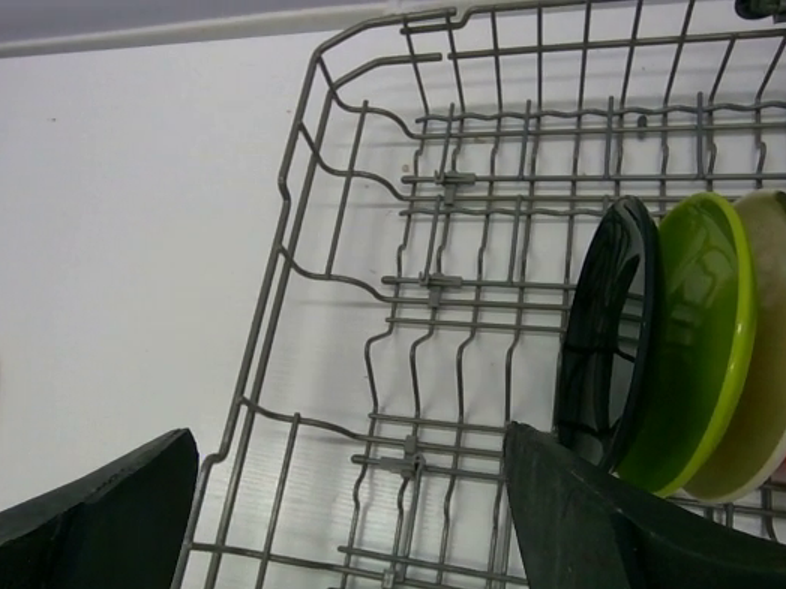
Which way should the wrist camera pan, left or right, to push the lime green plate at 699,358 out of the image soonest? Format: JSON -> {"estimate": "left"}
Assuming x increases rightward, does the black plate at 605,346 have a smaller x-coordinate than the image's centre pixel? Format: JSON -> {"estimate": "no"}
